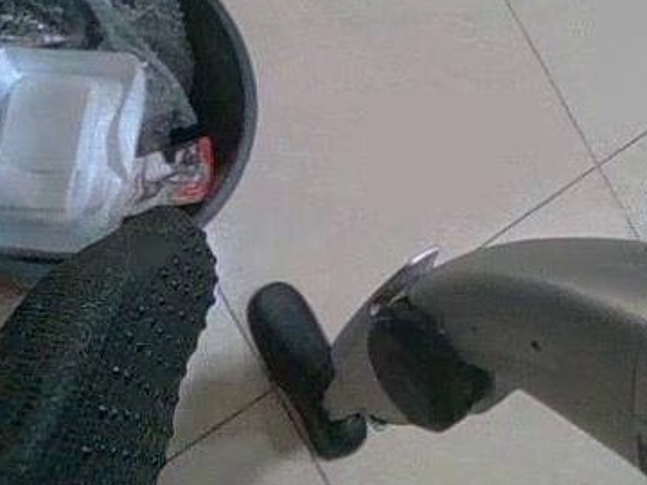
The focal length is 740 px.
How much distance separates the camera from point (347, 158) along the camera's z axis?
79.7cm

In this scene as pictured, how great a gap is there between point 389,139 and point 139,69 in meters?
0.371

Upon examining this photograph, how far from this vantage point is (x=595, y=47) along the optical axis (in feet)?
3.214

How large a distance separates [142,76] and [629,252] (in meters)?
0.356

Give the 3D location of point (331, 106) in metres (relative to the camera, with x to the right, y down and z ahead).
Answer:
(0.010, -0.150, 0.800)

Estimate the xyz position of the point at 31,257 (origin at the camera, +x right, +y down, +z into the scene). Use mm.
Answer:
(-189, 9, 490)

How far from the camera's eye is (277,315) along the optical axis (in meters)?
0.711

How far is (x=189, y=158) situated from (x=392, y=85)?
1.225 ft

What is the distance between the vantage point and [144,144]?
53.2cm

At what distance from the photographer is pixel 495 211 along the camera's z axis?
2.845 ft

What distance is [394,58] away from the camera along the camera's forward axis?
846mm

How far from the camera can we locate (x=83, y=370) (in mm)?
69

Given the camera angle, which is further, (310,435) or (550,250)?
(310,435)

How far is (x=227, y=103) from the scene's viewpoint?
52.3 cm

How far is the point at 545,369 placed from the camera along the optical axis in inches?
12.99

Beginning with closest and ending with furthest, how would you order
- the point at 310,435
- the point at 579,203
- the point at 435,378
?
1. the point at 435,378
2. the point at 310,435
3. the point at 579,203

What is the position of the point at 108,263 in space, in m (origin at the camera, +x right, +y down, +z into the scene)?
(-0.024, 0.002, 0.084)

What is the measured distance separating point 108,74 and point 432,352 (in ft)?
0.967

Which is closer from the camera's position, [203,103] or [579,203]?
[203,103]

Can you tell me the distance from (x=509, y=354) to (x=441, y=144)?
0.526 meters

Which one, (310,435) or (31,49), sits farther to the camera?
(310,435)

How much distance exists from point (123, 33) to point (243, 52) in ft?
0.296

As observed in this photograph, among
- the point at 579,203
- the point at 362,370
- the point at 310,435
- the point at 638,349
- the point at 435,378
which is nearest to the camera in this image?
the point at 638,349
